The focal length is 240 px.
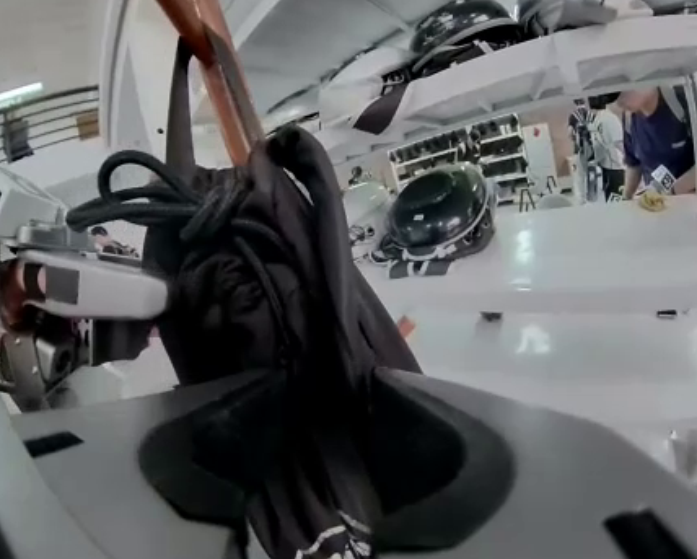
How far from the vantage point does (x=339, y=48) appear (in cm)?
79.0

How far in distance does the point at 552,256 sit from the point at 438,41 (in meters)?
0.564

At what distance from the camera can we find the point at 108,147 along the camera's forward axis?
2094 mm

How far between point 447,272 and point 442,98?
40.4 centimetres

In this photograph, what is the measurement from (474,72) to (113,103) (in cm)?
293.2

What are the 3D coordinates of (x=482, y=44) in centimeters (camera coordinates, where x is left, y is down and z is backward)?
(-24.7, -39.5, -29.2)

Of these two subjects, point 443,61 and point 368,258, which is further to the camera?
point 368,258

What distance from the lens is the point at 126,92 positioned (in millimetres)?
1210

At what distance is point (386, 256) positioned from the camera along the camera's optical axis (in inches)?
32.24

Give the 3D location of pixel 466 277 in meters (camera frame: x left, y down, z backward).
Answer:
(-0.284, 0.000, -0.573)

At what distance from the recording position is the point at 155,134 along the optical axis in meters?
0.937

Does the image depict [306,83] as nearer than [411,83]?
No

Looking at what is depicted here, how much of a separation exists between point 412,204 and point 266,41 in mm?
724

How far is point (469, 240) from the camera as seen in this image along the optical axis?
657mm

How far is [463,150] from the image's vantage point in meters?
4.322

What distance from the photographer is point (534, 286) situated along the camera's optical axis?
18.17 inches

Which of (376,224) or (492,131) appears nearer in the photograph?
(376,224)

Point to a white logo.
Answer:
[326, 556]
